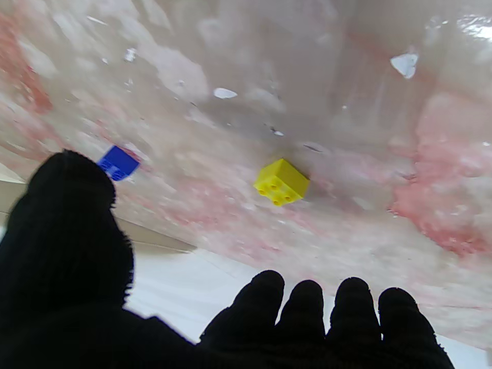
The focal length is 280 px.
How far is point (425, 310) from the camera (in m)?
0.39
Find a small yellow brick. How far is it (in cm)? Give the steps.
Position in the image: (282, 183)
Opposite edges: (262, 169), (300, 198)
Span in pixels = √((300 - 262)² + (198 - 169)²) = 48 px
Physical span ≈ 4.1 cm
Depth = focal length · physical span / span in pixels = 280 · 4.1 / 48 = 23.9 cm
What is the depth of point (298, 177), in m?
0.23
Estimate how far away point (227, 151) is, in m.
0.24
